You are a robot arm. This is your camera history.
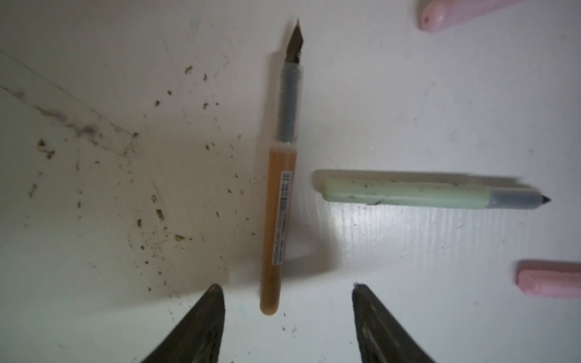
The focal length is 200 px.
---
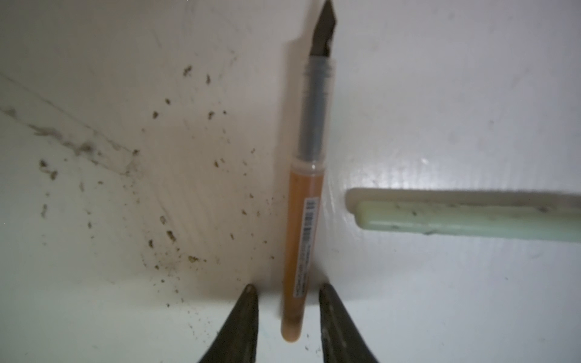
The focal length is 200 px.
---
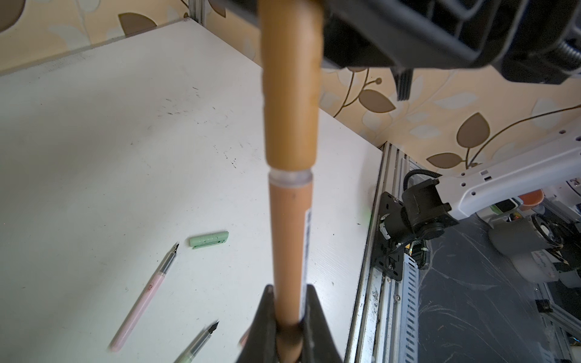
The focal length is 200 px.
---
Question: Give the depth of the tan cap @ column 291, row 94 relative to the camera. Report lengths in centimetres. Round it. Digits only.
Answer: 4

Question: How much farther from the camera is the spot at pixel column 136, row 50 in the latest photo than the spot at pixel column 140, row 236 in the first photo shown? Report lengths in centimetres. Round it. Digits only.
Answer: 38

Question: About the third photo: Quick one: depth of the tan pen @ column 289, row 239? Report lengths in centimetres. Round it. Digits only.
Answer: 5

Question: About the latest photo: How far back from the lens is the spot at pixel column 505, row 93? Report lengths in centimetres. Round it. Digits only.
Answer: 49

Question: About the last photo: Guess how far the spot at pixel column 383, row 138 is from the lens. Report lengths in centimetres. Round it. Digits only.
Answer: 67

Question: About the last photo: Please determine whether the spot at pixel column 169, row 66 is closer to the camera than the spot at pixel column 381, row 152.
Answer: yes

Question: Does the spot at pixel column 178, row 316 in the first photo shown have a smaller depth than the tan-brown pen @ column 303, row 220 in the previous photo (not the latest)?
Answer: no

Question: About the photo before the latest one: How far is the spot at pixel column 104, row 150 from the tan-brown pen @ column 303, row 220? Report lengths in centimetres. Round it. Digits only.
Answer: 8

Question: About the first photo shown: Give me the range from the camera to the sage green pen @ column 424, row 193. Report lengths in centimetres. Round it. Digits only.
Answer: 9

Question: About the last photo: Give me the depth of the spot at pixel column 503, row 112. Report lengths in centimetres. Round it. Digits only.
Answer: 51

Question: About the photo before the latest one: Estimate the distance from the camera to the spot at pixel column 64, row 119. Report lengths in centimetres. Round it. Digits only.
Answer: 7

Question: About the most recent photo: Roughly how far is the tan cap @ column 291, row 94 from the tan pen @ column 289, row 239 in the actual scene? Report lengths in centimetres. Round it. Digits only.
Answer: 3

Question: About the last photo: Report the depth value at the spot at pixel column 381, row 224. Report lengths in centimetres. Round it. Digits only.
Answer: 46

